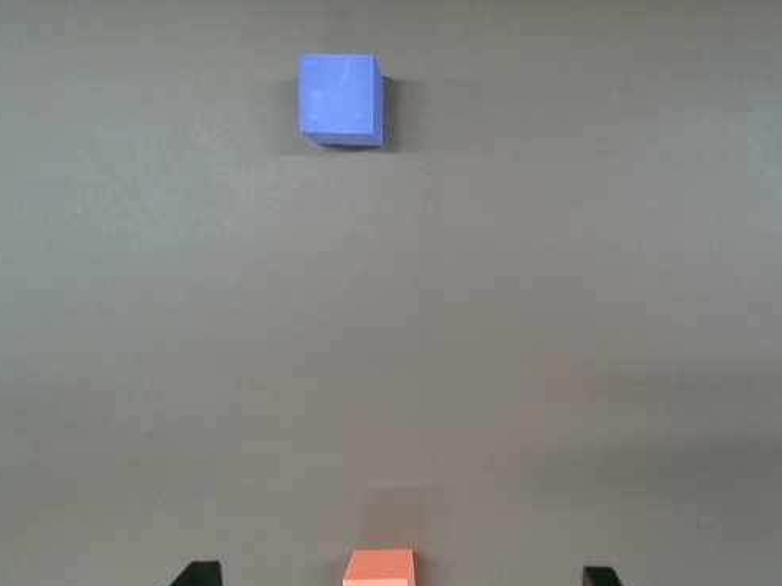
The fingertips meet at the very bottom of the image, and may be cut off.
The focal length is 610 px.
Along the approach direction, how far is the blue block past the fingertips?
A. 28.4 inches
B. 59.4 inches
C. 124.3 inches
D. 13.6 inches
D.
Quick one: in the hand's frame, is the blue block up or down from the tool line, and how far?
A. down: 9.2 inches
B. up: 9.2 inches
B.
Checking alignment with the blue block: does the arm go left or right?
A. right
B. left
B.
